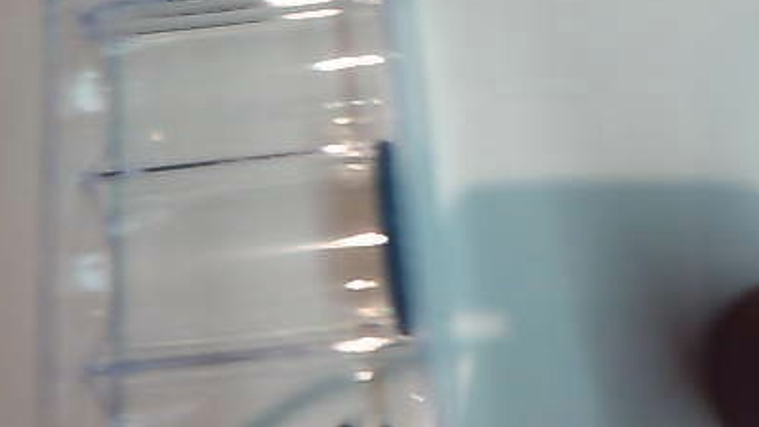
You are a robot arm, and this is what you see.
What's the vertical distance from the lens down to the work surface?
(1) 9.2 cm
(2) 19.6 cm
2
